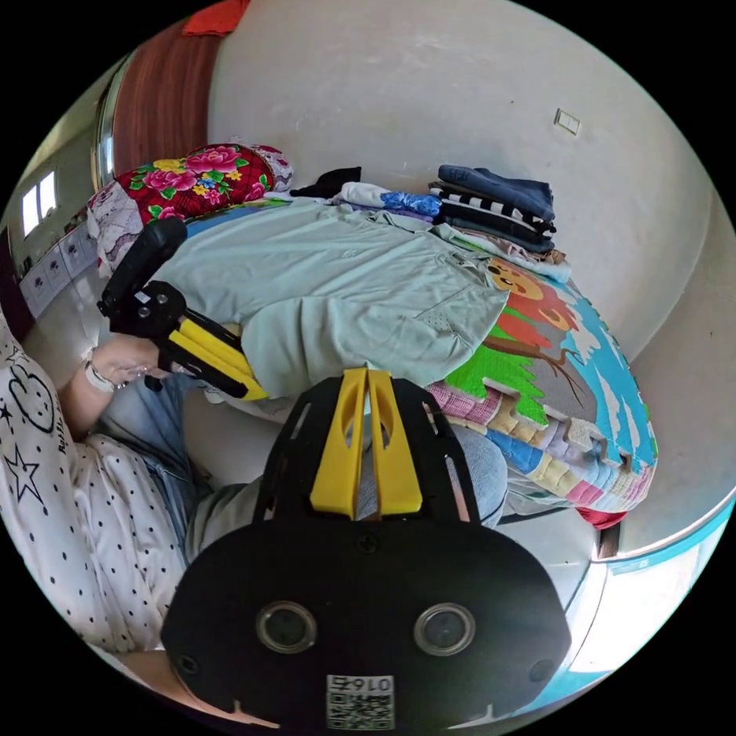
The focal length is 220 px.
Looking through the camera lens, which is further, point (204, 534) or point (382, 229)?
point (382, 229)

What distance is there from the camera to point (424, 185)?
2.743 feet

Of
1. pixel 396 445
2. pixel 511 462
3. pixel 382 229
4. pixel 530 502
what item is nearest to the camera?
pixel 396 445

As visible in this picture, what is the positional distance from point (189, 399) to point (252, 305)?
829 millimetres

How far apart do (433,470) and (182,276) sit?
534 millimetres

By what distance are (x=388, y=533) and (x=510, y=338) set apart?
31.3 cm

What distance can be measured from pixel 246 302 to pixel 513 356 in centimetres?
38.4

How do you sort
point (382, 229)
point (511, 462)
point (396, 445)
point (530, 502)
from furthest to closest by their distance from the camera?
point (382, 229)
point (530, 502)
point (511, 462)
point (396, 445)

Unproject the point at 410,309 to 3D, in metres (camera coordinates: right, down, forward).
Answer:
(0.055, -0.077, 0.282)

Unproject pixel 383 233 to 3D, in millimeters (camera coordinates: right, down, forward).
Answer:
(40, -348, 515)

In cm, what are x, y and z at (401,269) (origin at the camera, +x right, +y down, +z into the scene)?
(5.9, -17.6, 36.9)

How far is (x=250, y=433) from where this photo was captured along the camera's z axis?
2.481 ft

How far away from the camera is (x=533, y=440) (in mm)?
225

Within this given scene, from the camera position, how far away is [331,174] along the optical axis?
0.888m

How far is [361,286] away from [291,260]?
0.146 meters

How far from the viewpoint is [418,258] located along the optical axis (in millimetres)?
421

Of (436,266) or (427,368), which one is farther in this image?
(436,266)

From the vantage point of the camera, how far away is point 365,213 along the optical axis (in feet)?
2.173

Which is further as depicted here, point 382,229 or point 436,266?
point 382,229

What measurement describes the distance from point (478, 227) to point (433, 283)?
493 mm

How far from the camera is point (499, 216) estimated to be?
0.529m

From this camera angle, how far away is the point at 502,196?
48.9cm

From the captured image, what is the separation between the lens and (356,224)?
565 millimetres
